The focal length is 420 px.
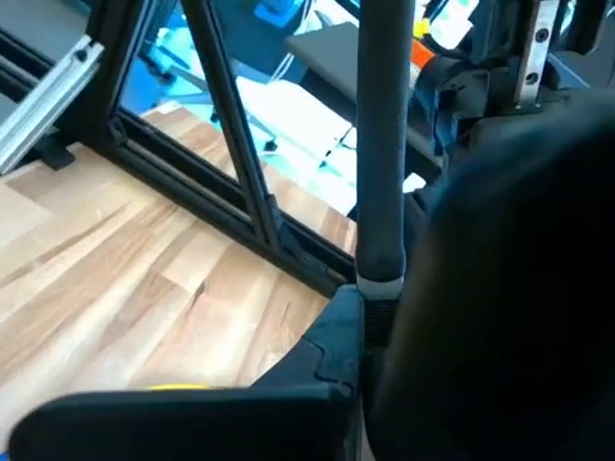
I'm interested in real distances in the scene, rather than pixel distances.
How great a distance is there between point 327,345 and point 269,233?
380 millimetres

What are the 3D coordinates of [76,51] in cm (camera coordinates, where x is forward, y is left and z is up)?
(38.1, 20.3, 15.8)

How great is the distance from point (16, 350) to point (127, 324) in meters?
0.07

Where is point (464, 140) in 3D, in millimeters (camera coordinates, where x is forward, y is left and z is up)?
(234, -92, 53)

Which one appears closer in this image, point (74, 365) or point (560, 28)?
point (560, 28)

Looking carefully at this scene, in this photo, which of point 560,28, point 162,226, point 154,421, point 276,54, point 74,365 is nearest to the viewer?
point 154,421

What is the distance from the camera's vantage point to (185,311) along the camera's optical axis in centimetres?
36.5

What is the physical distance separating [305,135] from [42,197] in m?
2.16

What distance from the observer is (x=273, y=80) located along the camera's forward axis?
1872 mm

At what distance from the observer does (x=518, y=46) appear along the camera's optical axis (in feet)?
0.63

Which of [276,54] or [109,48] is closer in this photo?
[109,48]

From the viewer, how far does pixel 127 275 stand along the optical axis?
36.1 cm

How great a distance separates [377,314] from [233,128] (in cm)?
34.5

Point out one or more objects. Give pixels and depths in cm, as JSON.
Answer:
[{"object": "slim grey metal shaft", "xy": [383, 141], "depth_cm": 8.8}]

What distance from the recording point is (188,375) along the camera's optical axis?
327 mm

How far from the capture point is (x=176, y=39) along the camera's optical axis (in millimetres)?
2524

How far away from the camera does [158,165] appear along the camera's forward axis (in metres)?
0.46

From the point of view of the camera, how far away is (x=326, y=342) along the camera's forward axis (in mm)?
72
